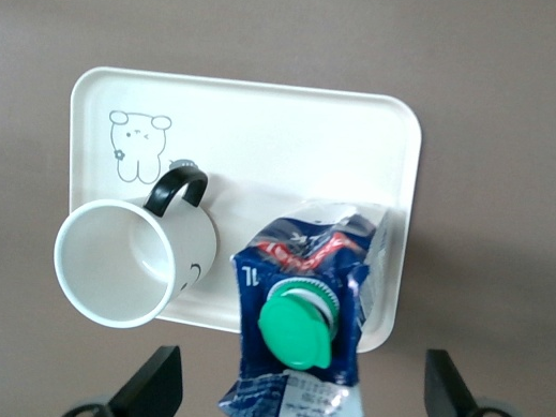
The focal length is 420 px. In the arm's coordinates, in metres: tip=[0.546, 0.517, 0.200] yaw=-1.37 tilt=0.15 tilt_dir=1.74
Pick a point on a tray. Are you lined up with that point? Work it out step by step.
Tray: pixel (275, 147)
Spot straight below the gripper: (307, 359)
Error right in the image ≈ -0.066 m
Error up in the image ≈ 0.090 m
Image right, in the arm's axes = (cos(yaw), sin(yaw)) = (cos(-1.37), sin(-1.37)) = (0.199, -0.980)
Image up, in the arm's axes = (-sin(yaw), cos(yaw)) = (0.980, 0.199)
Move = error right × image right + error up × image up = -0.066 × (0.199, -0.980) + 0.090 × (0.980, 0.199) = (0.075, 0.083) m
Target = tip + move = (0.546, 0.517) + (0.075, 0.083) = (0.621, 0.600) m
Distance to move = √(0.075² + 0.083²) = 0.112 m
Lined up (within 0.02 m)? 0.112 ≥ 0.02, so no
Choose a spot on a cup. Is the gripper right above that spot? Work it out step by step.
Cup: pixel (129, 255)
Spot straight below the gripper: (307, 359)
Error right in the image ≈ -0.194 m
Error up in the image ≈ -0.001 m
Image right, in the arm's axes = (cos(yaw), sin(yaw)) = (cos(-1.37), sin(-1.37)) = (0.199, -0.980)
Image up, in the arm's axes = (-sin(yaw), cos(yaw)) = (0.980, 0.199)
Move = error right × image right + error up × image up = -0.194 × (0.199, -0.980) + (-0.001) × (0.980, 0.199) = (-0.040, 0.190) m
Target = tip + move = (0.546, 0.517) + (-0.040, 0.190) = (0.506, 0.707) m
Distance to move = √((-0.040)² + 0.190²) = 0.194 m
Lined up (within 0.02 m)? 0.194 ≥ 0.02, so no
